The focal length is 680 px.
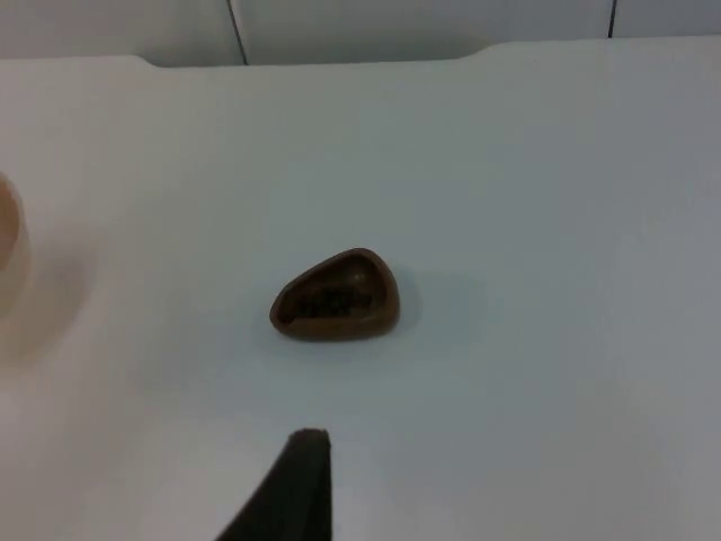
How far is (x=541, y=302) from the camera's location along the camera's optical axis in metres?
0.49

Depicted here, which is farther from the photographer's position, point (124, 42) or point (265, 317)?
point (124, 42)

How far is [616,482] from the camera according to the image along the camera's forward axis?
401 millimetres

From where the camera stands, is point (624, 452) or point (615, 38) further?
point (615, 38)

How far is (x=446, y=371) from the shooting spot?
18.39 inches

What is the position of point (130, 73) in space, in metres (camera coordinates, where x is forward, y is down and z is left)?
(0.794, -0.248, 0.263)

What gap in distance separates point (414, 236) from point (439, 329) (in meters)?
0.10

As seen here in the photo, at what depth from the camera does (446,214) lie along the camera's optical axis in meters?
0.57

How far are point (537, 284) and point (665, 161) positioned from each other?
174mm

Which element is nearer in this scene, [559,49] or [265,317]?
[265,317]

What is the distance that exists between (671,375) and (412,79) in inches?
16.03

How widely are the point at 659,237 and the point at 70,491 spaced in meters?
0.45

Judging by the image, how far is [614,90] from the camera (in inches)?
25.52

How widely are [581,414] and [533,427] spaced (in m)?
0.03

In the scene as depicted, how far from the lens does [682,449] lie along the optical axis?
409 mm

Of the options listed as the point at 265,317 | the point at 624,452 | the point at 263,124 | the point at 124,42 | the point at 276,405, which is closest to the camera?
the point at 624,452

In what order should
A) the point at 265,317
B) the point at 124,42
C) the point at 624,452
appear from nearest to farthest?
the point at 624,452, the point at 265,317, the point at 124,42

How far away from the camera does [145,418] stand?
475 mm

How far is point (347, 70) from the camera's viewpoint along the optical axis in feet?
2.42

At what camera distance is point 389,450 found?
17.07 inches

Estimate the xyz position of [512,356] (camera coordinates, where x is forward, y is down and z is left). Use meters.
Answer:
(0.467, 0.045, -0.104)

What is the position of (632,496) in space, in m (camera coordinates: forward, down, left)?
(0.394, 0.117, -0.155)

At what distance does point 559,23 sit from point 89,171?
19.42 inches
